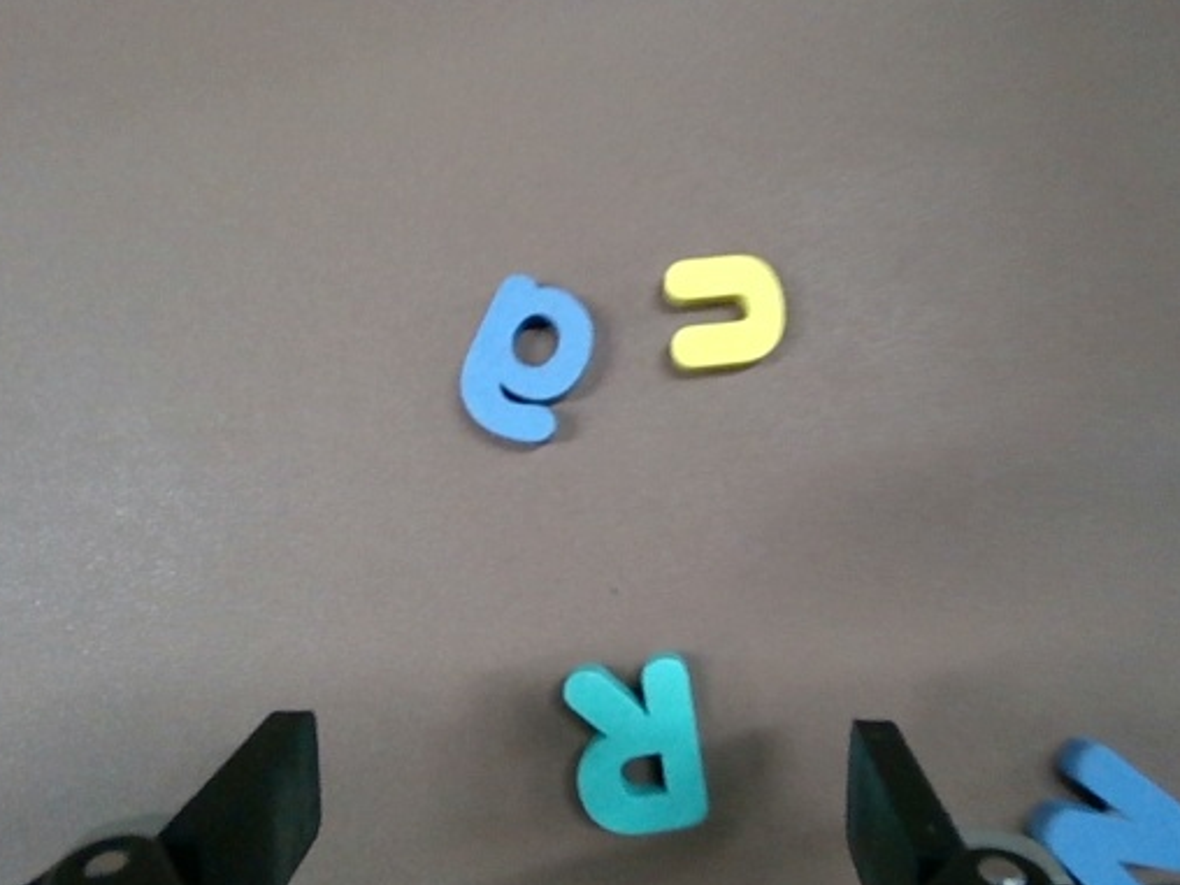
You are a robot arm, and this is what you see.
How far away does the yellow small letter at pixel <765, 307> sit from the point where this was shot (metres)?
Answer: 0.190 m
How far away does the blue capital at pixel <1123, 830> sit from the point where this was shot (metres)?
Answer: 0.182 m
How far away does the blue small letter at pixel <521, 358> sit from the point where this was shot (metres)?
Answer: 0.195 m
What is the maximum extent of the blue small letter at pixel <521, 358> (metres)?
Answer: 0.034 m
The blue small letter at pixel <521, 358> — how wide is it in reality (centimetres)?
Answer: 2.4 cm
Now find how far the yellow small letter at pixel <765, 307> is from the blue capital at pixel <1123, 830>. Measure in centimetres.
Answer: 12.9 cm
